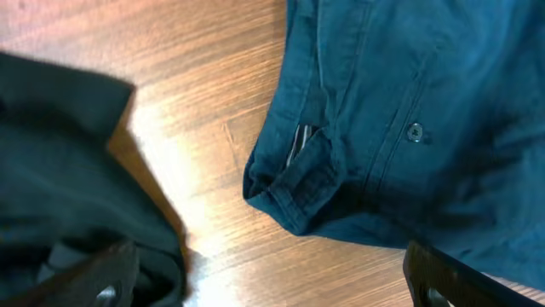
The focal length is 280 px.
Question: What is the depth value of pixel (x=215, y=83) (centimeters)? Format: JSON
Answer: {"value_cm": 21.9}

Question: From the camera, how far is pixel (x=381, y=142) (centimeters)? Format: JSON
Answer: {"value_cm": 21.9}

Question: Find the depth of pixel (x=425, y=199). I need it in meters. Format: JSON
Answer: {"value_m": 0.209}

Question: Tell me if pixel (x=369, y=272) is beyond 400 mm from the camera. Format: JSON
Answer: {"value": false}

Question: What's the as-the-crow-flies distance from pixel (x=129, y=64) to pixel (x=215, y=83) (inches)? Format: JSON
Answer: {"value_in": 2.6}

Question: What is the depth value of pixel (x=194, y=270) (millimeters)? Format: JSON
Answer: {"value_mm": 232}

